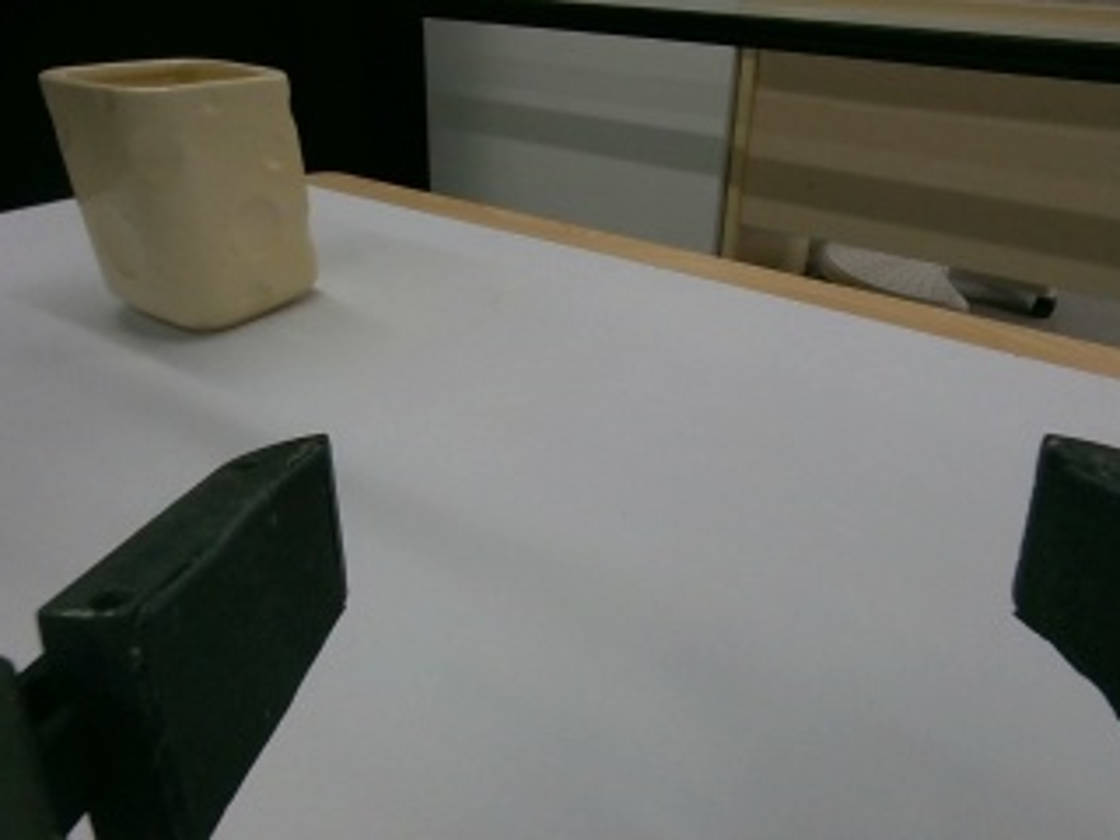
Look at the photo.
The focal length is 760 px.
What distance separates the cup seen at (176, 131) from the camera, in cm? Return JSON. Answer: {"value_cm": 31.5}
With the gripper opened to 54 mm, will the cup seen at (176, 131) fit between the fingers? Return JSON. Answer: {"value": false}
